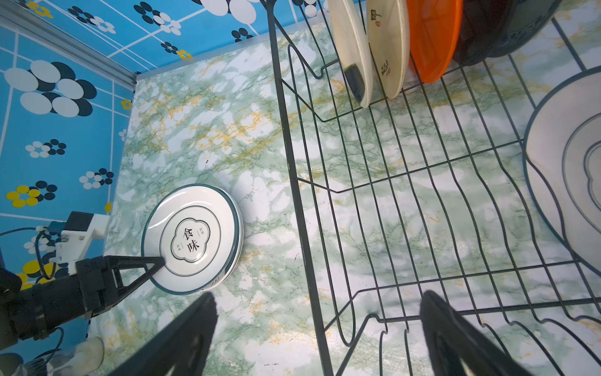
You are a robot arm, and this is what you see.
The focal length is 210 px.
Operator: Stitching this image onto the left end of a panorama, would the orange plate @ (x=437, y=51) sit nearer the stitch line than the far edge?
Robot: yes
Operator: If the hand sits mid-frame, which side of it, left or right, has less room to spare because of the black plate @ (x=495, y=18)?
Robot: right
